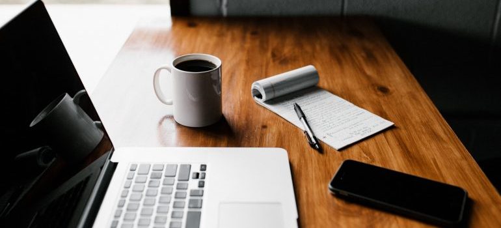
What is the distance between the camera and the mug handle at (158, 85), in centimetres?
99.9 centimetres
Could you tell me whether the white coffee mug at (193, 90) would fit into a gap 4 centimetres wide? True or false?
false
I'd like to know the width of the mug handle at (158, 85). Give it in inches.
1.3 inches
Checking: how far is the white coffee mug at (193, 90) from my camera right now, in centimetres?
93.9 centimetres
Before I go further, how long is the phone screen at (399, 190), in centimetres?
16.0 centimetres
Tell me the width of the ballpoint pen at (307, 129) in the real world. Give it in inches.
0.3 inches
